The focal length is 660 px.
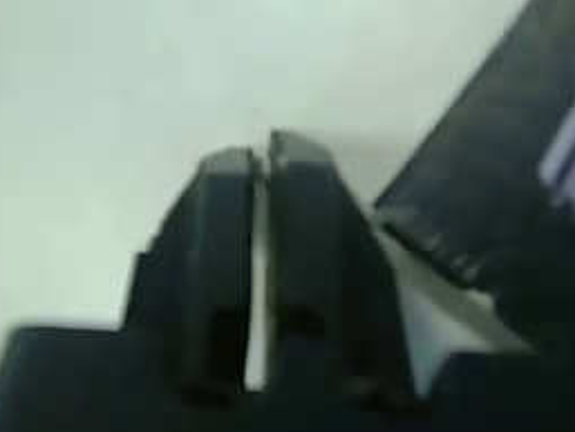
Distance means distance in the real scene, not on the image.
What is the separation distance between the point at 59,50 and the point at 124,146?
0.026 metres

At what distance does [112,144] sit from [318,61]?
0.044 metres

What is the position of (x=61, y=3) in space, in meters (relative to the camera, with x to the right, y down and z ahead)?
(-0.047, -0.044, 0.134)

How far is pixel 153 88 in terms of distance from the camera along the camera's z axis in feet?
0.422

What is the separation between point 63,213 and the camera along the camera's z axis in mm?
132

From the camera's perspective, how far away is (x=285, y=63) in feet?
0.398

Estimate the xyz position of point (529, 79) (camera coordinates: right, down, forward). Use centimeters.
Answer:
(3.7, -2.1, 10.4)

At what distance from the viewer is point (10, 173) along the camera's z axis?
0.447ft

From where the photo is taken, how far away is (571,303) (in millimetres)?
96

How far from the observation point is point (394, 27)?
0.381ft

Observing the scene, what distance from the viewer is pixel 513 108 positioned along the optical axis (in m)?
0.104

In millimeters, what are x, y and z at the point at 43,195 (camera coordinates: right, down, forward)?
(-50, -4, 134)

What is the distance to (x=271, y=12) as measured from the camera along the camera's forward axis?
0.123 metres

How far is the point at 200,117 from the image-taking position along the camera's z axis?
126 millimetres

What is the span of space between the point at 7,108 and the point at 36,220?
2.5 cm
